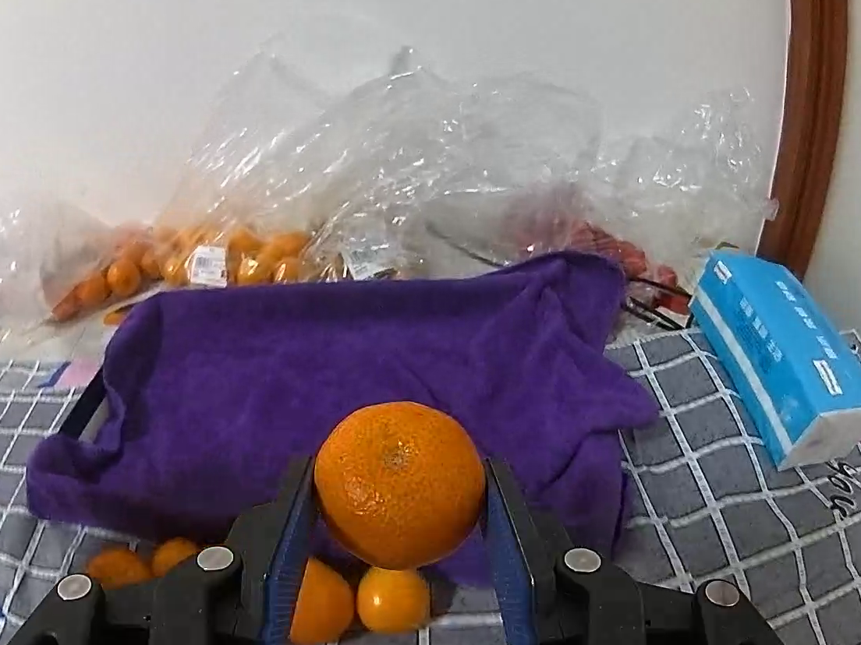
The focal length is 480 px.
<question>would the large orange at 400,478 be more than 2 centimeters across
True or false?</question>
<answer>True</answer>
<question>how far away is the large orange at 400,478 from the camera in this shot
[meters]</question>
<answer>0.095 meters</answer>
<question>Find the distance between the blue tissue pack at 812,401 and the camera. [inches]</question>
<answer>7.5 inches</answer>
